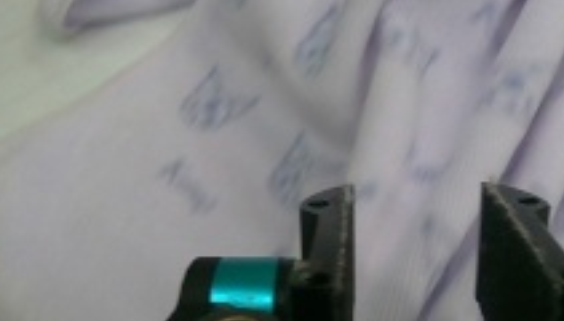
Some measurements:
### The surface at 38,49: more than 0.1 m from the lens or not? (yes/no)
Yes.

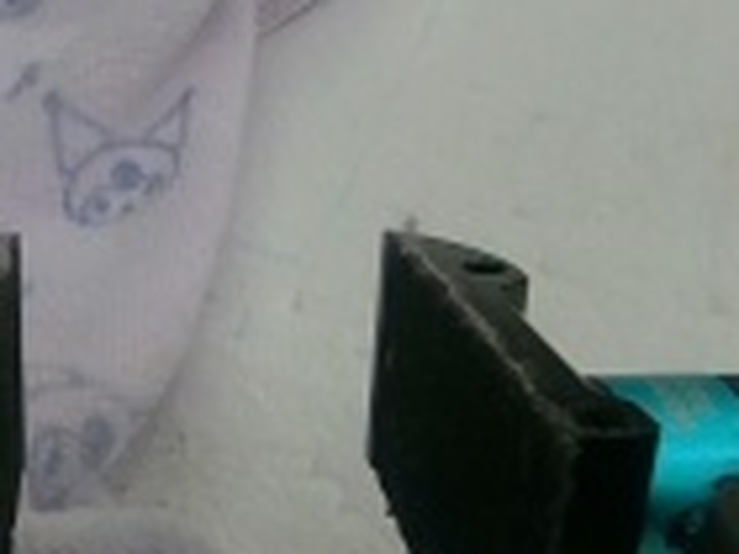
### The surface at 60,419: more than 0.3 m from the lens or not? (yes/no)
No.

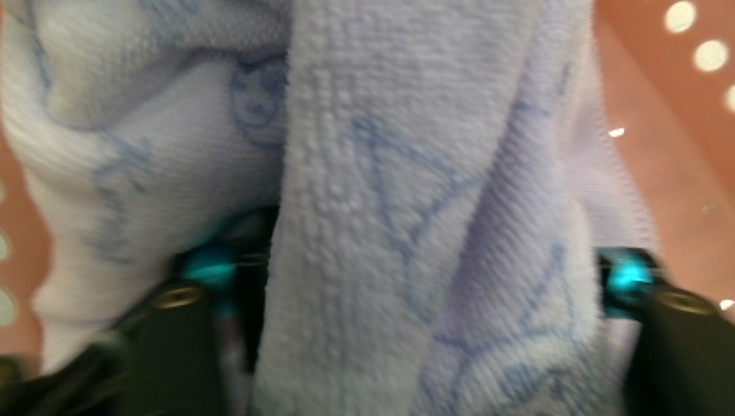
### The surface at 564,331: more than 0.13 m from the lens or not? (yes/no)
No.

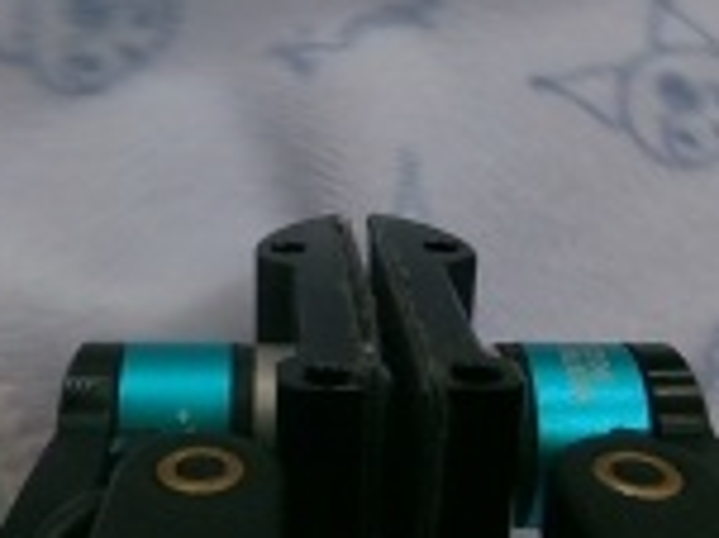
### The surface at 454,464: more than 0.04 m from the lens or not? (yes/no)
Yes.

